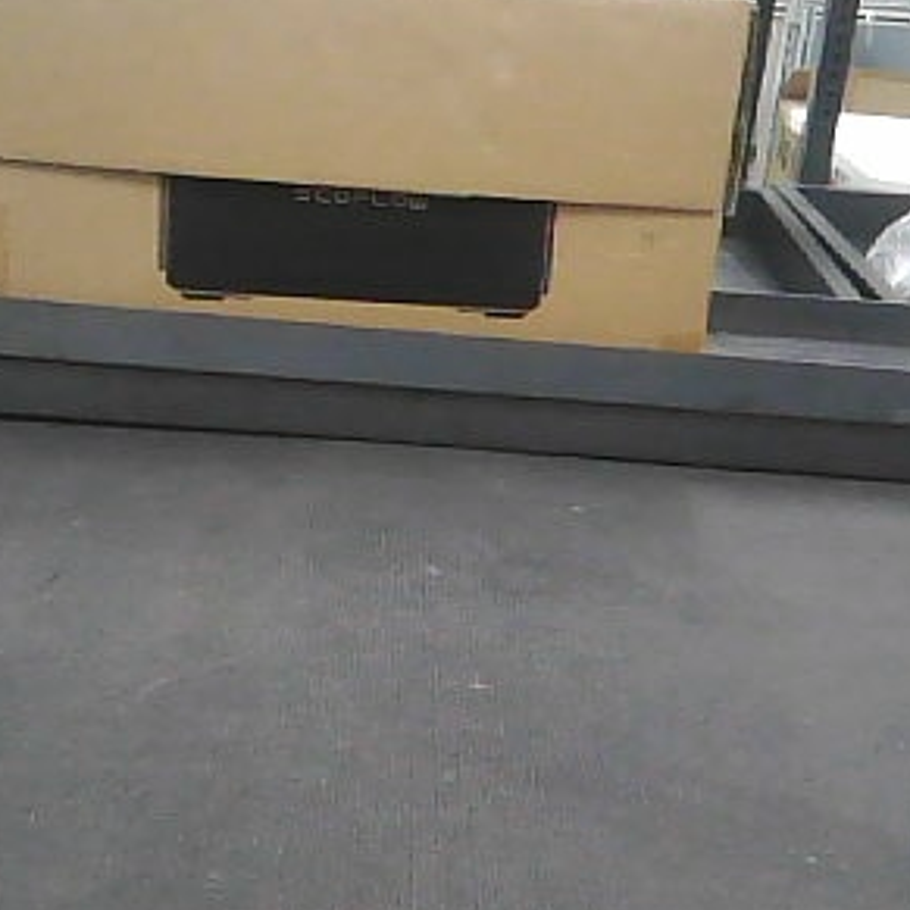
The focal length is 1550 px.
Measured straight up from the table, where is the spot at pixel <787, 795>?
roughly 0.0 in
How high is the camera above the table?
roughly 14.9 in
